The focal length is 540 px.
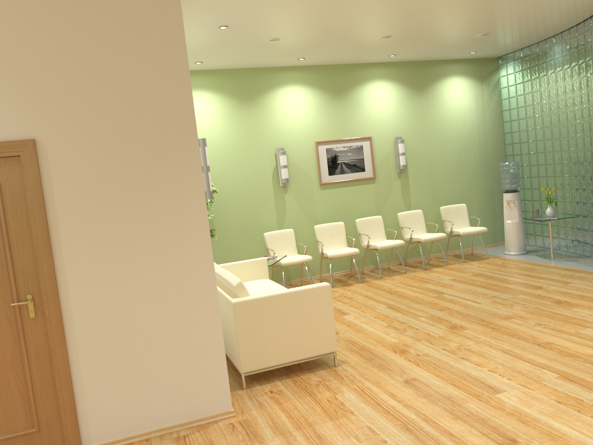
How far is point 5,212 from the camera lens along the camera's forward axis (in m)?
3.41

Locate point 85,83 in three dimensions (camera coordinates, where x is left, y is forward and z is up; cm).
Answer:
(138, 352, 91)

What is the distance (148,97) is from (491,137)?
7.44 meters

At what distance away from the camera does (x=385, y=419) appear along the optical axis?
3638 millimetres

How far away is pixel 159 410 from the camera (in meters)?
3.78

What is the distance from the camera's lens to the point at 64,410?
356cm

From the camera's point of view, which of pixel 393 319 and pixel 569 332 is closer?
pixel 569 332

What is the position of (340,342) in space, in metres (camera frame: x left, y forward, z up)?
(-0.44, 5.35, -1.19)

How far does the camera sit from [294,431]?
11.9 ft

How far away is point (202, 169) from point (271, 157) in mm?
4053

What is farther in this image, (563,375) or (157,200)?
(563,375)

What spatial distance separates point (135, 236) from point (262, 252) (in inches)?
182

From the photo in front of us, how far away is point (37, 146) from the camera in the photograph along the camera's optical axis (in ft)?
11.3

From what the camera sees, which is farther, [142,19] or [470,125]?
[470,125]

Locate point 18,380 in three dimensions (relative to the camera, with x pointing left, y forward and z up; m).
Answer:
(1.80, 3.48, -1.02)

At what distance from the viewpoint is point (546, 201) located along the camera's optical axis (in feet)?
26.9

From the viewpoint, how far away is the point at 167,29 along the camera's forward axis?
3669 mm

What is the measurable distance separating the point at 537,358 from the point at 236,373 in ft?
8.39

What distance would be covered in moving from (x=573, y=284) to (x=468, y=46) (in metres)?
3.94

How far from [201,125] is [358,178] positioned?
104 inches

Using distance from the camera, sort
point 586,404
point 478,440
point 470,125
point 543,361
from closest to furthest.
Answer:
point 478,440
point 586,404
point 543,361
point 470,125

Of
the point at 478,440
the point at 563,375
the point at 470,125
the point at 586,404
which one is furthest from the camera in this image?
the point at 470,125

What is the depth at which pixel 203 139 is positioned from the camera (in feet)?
13.8
